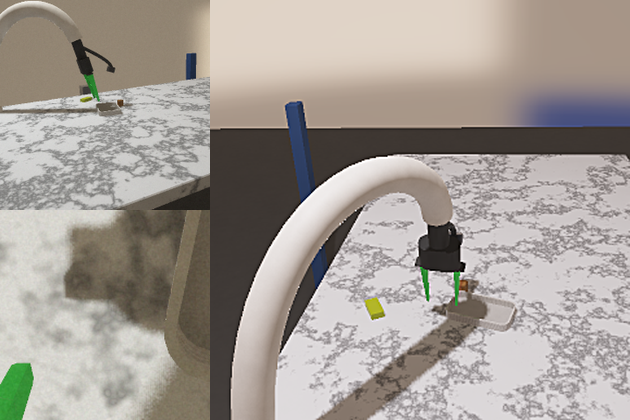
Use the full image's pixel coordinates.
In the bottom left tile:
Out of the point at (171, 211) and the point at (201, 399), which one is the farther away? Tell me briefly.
I'd go with the point at (201, 399).
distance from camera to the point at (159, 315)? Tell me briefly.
Looks like 15.9 centimetres.
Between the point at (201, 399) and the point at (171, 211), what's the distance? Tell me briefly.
About 7.3 centimetres, straight-line.
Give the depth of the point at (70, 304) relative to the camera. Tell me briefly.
About 16.4 centimetres.
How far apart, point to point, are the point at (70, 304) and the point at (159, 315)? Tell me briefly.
Somewhere around 3.2 centimetres.
